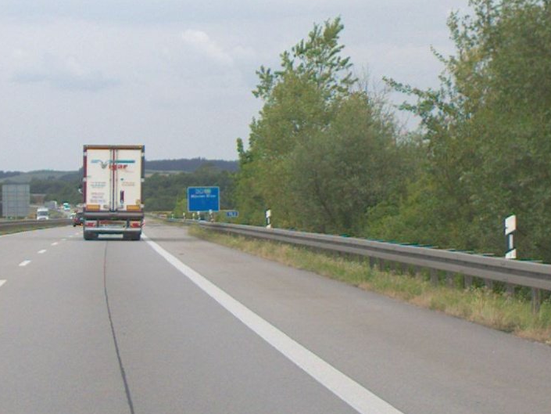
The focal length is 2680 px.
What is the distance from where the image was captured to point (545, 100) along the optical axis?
46.5 metres

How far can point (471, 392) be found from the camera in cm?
2113

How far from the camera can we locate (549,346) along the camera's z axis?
27.3m

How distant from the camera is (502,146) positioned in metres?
54.2

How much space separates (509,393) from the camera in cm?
2106

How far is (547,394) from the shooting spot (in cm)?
2097
